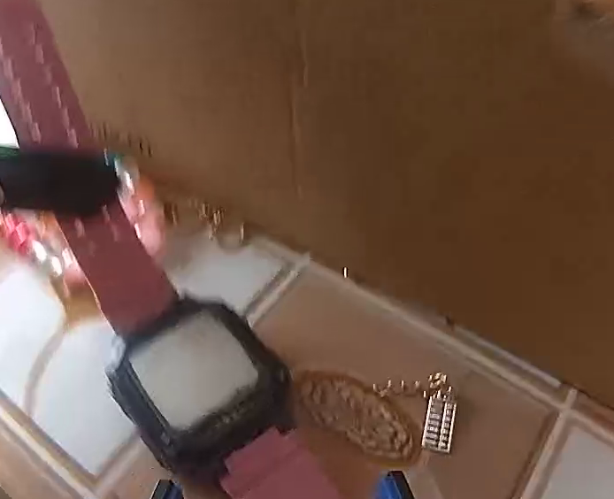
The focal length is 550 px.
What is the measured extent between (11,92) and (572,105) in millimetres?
132

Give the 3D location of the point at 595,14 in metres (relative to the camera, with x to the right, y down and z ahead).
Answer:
(0.050, -0.043, 0.079)

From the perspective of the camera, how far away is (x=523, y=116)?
103mm

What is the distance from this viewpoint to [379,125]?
0.418ft

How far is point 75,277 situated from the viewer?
17.8 centimetres

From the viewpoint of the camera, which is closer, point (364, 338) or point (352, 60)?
point (352, 60)

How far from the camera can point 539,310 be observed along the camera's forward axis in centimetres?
13.8

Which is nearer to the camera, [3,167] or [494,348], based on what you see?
[3,167]

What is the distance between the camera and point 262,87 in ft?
0.455

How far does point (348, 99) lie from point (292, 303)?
69mm

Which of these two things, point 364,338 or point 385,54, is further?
point 364,338

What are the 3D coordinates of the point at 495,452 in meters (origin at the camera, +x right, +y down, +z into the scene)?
(0.053, 0.054, 0.135)

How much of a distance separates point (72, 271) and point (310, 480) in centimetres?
11.3

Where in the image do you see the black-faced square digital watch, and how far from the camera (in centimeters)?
(198,386), 13.6 centimeters

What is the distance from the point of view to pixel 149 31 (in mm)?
144

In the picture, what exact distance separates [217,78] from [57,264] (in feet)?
0.297

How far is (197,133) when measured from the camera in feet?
0.552

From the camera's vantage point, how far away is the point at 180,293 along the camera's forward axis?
0.566ft
